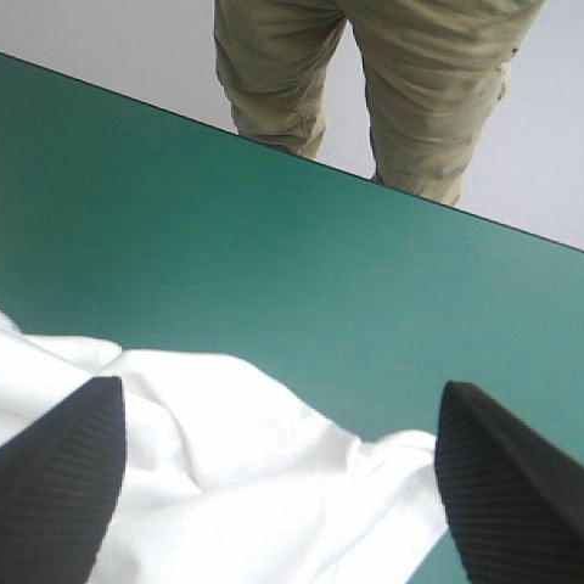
Input: Side offset from my fingertips to the T-shirt seen at (230,488) (centimeters)? Return JSON. Count right as positive.
Output: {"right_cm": -2.3}
Input: Teleop check — nudging the hand 22 centimetres forward, would it still be short of the T-shirt seen at (230,488)? Return JSON.
Output: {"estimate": false}
Input: Point the gripper at the T-shirt seen at (230,488): going by the camera picture, up or down? Return JSON.
Output: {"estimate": "down"}
